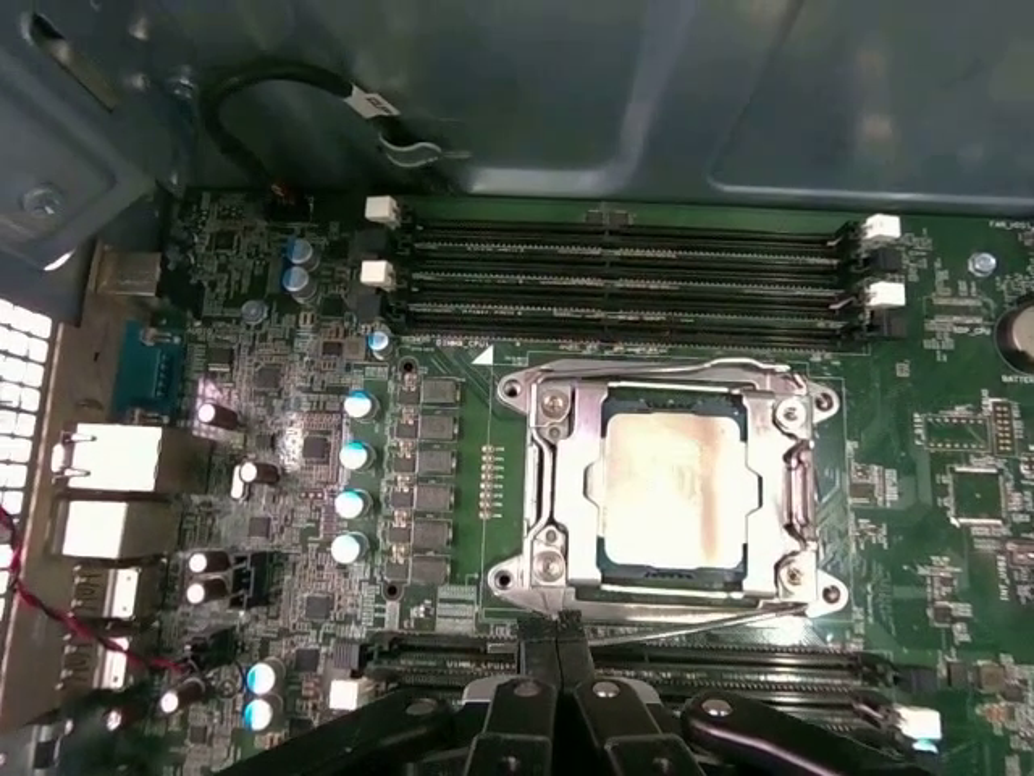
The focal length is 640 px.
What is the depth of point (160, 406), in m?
0.190
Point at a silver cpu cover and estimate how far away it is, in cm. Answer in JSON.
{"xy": [669, 476], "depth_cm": 18.2}
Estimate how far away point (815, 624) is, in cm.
18.1
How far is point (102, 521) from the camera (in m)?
0.161
